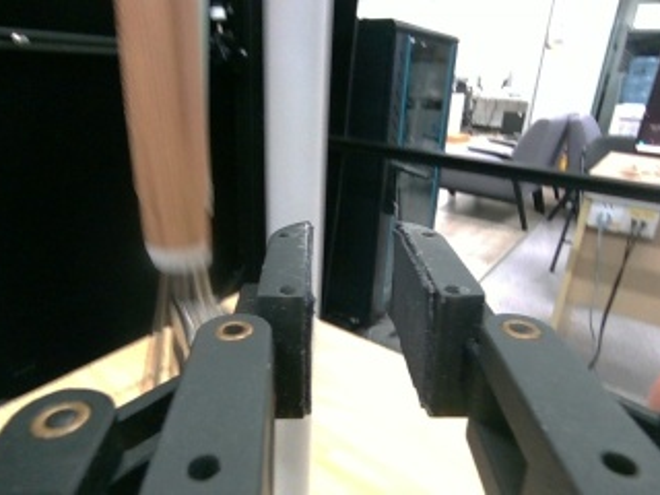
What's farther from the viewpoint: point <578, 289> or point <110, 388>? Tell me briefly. Probably point <578, 289>.
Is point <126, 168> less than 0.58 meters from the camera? No
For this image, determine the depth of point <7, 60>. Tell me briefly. Point <7, 60> sits about 0.88 meters away.
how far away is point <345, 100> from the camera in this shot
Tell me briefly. Roughly 1.41 meters from the viewpoint.
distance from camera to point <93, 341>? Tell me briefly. Roughly 1.23 meters from the viewpoint.
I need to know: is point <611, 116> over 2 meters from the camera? Yes
